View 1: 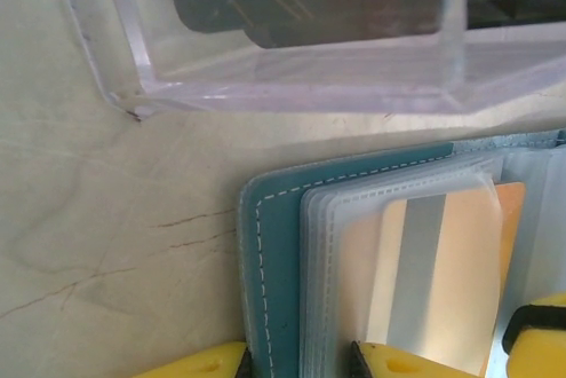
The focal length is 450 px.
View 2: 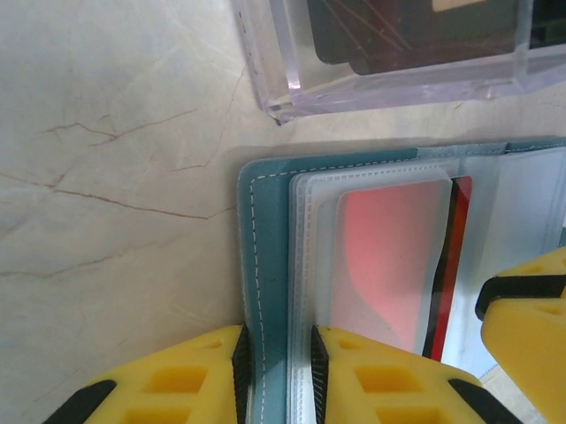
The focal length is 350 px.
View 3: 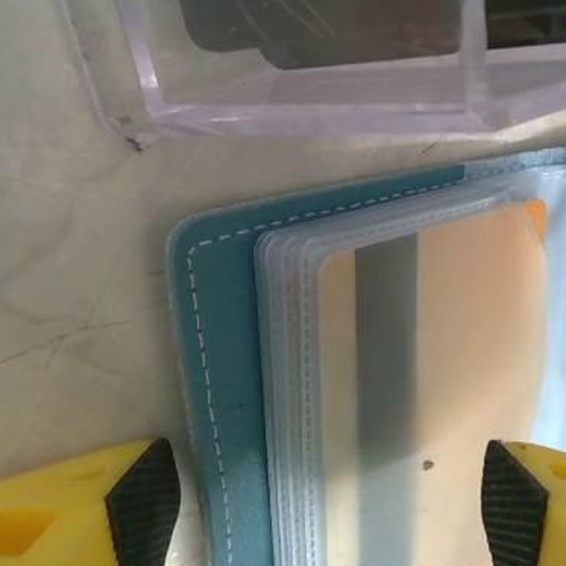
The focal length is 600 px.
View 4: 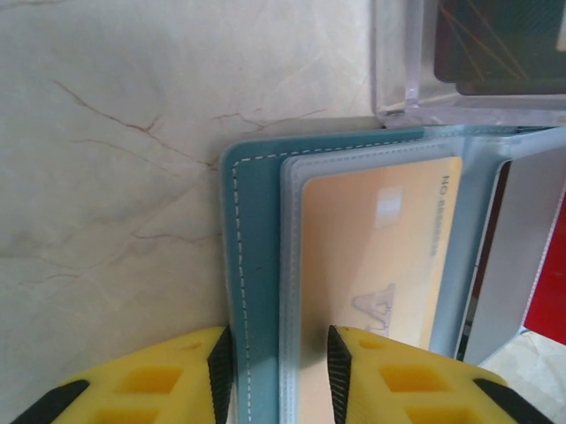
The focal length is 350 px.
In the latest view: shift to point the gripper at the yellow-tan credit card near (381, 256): Right: 3 cm, up: 2 cm
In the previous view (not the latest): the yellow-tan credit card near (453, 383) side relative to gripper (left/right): Right
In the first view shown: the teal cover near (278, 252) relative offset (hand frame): Left: 0 cm, up: 3 cm, forward: 0 cm
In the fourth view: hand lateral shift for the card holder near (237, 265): Left: 1 cm
